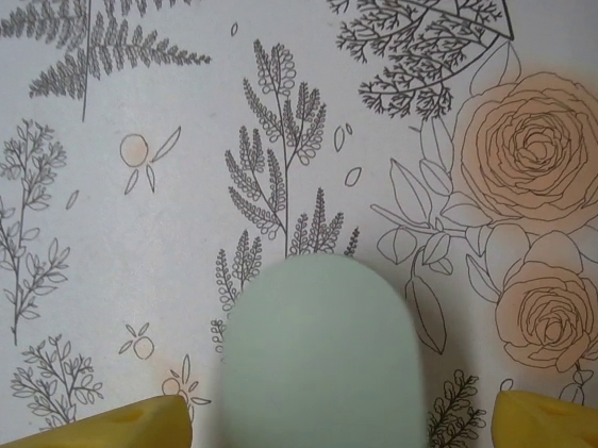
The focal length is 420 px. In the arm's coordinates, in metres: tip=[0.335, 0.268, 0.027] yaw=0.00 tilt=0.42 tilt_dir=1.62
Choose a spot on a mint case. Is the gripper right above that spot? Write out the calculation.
Mint case: at (324, 372)
Going straight down, the gripper lands at: (341, 409)
Offset right in the image ≈ -0.004 m
Offset up in the image ≈ 0.008 m
Image right, in the arm's axes = (cos(yaw), sin(yaw)) = (cos(0.00), sin(0.00)) = (1.000, 0.000)
Image up, in the arm's axes = (-sin(yaw), cos(yaw)) = (0.000, 1.000)
Move = offset right × image right + offset up × image up = -0.004 × (1.000, 0.000) + 0.008 × (0.000, 1.000) = (-0.004, 0.008) m
Goal = tip + move = (0.335, 0.268) + (-0.004, 0.008) = (0.331, 0.276) m
Distance to move = √((-0.004)² + 0.008²) = 0.009 m
Lined up (within 0.02 m)? 0.009 < 0.02, so yes
